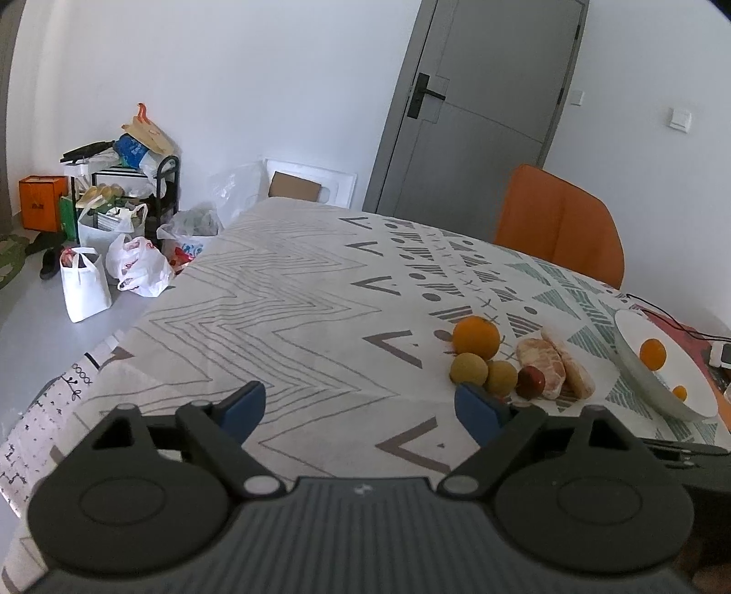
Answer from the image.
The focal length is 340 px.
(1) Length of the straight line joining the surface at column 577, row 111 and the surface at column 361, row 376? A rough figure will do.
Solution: roughly 1.8m
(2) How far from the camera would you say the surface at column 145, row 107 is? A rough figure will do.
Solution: roughly 1.3m
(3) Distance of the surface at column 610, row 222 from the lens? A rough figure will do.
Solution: roughly 0.8m
